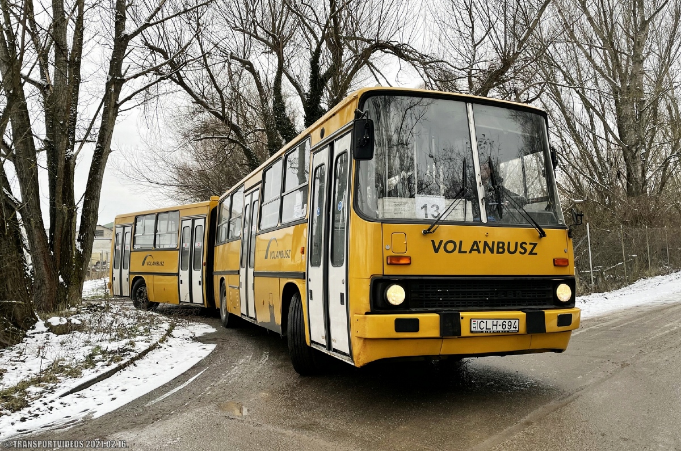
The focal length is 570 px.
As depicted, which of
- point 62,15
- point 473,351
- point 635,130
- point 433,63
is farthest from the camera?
point 635,130

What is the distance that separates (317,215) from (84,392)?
10.6 feet

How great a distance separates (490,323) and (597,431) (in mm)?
1186

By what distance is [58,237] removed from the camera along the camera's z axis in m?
11.2

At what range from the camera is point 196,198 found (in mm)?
31531

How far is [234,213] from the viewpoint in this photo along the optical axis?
1160cm

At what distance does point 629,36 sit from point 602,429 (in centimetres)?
2235

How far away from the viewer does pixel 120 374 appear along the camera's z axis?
720 cm

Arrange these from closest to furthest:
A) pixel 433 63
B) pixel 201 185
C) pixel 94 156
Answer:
pixel 94 156
pixel 433 63
pixel 201 185

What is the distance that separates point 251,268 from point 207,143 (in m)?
19.7

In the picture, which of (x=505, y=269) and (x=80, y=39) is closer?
(x=505, y=269)

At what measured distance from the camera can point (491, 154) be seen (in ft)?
18.3

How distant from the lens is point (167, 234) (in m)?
15.6

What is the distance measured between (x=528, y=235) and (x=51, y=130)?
9583mm

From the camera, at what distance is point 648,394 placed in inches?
201

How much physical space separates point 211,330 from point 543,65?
1318cm

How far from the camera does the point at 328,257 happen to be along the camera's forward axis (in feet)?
19.0

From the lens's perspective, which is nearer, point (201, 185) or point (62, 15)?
point (62, 15)

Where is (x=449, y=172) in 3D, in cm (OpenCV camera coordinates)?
(102, -50, 537)

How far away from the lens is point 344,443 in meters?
4.24

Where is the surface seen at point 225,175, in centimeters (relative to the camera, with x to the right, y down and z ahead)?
(-600, -264, 2975)

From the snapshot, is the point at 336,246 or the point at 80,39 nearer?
the point at 336,246

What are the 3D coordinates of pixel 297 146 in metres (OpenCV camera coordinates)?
(-0.58, -1.05, 7.56)
